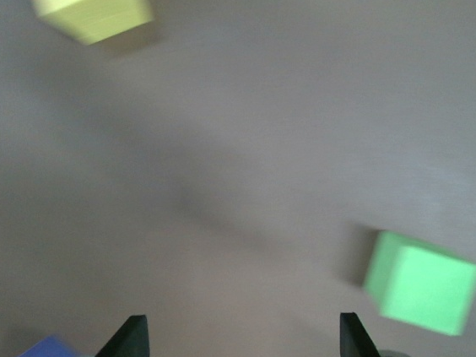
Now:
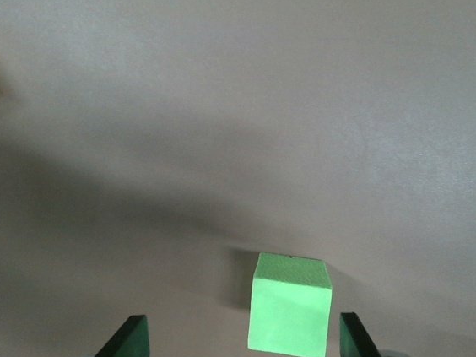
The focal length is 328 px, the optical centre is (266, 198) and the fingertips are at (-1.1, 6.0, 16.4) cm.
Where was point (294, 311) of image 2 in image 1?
[436, 283]
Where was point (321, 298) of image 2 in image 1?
[464, 274]
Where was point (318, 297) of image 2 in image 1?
[462, 273]
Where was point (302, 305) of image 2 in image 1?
[443, 279]
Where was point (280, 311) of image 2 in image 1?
[424, 281]
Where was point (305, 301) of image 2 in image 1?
[446, 275]
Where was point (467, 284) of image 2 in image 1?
out of view
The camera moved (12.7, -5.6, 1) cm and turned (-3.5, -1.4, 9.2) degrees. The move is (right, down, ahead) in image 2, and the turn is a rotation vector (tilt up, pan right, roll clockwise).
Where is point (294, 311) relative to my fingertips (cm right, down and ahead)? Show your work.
In image 1: (436, 283)
Lens distortion: small
Corrected for the turn = (436, 283) rotated by (3.5, 1.4, -9.2) degrees = (454, 234)
Parallax in x = 454 − 294 = 160 px
Pixels from centre = 454 − 266 = 188 px
Depth = (focal length × move right − pixels from centre × move ahead) / parallax = (328 × 12.7 − 188 × 1) / 160 = (4165.6 − 188) / 160 = 3977.6 / 160 = 24.9 cm
Right of the camera = (x − centre x) × depth / focal length = (294 − 266) × 24.9 / 328 = 2.1 cm
Down from the camera = (y − centre y) × depth / focal length = (311 − 198) × 24.9 / 328 = 8.6 cm
Offset = (right, down, depth) − fingertips = (2.1, 8.6, 24.9) − (-1.1, 6.0, 16.4) = (3.2, 2.6, 8.5) cm
Would the fingertips close on that exact spot? no
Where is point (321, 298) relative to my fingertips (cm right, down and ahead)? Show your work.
In image 1: (464, 274)
Lens distortion: small
Corrected for the turn = (464, 274) rotated by (3.5, 1.4, -9.2) degrees = (481, 221)
Parallax in x = 481 − 321 = 160 px
Pixels from centre = 481 − 266 = 215 px
Depth = (focal length × move right − pixels from centre × move ahead) / parallax = (328 × 12.7 − 215 × 1) / 160 = (4165.6 − 215) / 160 = 3950.6 / 160 = 24.7 cm
Right of the camera = (x − centre x) × depth / focal length = (321 − 266) × 24.7 / 328 = 4.1 cm
Down from the camera = (y − centre y) × depth / focal length = (298 − 198) × 24.7 / 328 = 7.5 cm
Offset = (right, down, depth) − fingertips = (4.1, 7.5, 24.7) − (-1.1, 6.0, 16.4) = (5.2, 1.5, 8.3) cm
Would the fingertips close on that exact spot? no
